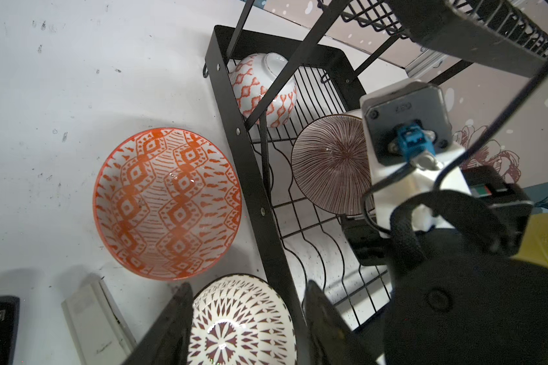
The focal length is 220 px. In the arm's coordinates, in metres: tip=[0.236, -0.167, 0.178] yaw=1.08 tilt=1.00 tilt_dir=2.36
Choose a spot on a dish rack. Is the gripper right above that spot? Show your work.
Dish rack: pixel (461, 24)
Where the gripper would land: (179, 288)
Offset right in the image ≈ 0.083 m
Offset up in the image ≈ 0.110 m
Image right, in the arm's axes = (cos(yaw), sin(yaw)) = (cos(1.08), sin(1.08)) = (0.471, 0.882)
Image up, in the arm's axes = (-sin(yaw), cos(yaw)) = (-0.882, 0.471)
Move = offset right · image right + offset up · image up = 0.083 · (0.471, 0.882) + 0.110 · (-0.882, 0.471) = (-0.058, 0.125) m
Goal = tip + move = (0.236, -0.167) + (-0.058, 0.125) = (0.178, -0.042) m
Distance to move = √((-0.058)² + 0.125²) = 0.138 m
Lined up (within 0.02 m)? 0.138 ≥ 0.02, so no
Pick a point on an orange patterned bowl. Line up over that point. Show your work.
Orange patterned bowl: pixel (167, 204)
Where the gripper would land: (179, 288)
Offset right in the image ≈ -0.027 m
Offset up in the image ≈ 0.070 m
Image right, in the arm's axes = (cos(yaw), sin(yaw)) = (cos(1.08), sin(1.08)) = (0.471, 0.882)
Image up, in the arm's axes = (-sin(yaw), cos(yaw)) = (-0.882, 0.471)
Move = offset right · image right + offset up · image up = -0.027 · (0.471, 0.882) + 0.070 · (-0.882, 0.471) = (-0.074, 0.009) m
Goal = tip + move = (0.236, -0.167) + (-0.074, 0.009) = (0.162, -0.158) m
Distance to move = √((-0.074)² + 0.009²) = 0.075 m
Already lined up (within 0.02 m)? 0.075 ≥ 0.02, so no
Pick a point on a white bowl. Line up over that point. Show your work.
White bowl: pixel (252, 77)
Where the gripper would land: (179, 288)
Offset right in the image ≈ 0.055 m
Offset up in the image ≈ 0.240 m
Image right, in the arm's axes = (cos(yaw), sin(yaw)) = (cos(1.08), sin(1.08)) = (0.471, 0.882)
Image up, in the arm's axes = (-sin(yaw), cos(yaw)) = (-0.882, 0.471)
Move = offset right · image right + offset up · image up = 0.055 · (0.471, 0.882) + 0.240 · (-0.882, 0.471) = (-0.186, 0.162) m
Goal = tip + move = (0.236, -0.167) + (-0.186, 0.162) = (0.050, -0.005) m
Distance to move = √((-0.186)² + 0.162²) = 0.247 m
Already lined up (within 0.02 m)? 0.247 ≥ 0.02, so no
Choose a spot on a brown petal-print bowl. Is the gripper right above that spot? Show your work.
Brown petal-print bowl: pixel (328, 159)
Where the gripper would land: (179, 288)
Offset right in the image ≈ 0.161 m
Offset up in the image ≈ 0.139 m
Image right, in the arm's axes = (cos(yaw), sin(yaw)) = (cos(1.08), sin(1.08)) = (0.471, 0.882)
Image up, in the arm's axes = (-sin(yaw), cos(yaw)) = (-0.882, 0.471)
Move = offset right · image right + offset up · image up = 0.161 · (0.471, 0.882) + 0.139 · (-0.882, 0.471) = (-0.047, 0.207) m
Goal = tip + move = (0.236, -0.167) + (-0.047, 0.207) = (0.189, 0.040) m
Distance to move = √((-0.047)² + 0.207²) = 0.212 m
Lined up (within 0.02 m)? 0.212 ≥ 0.02, so no
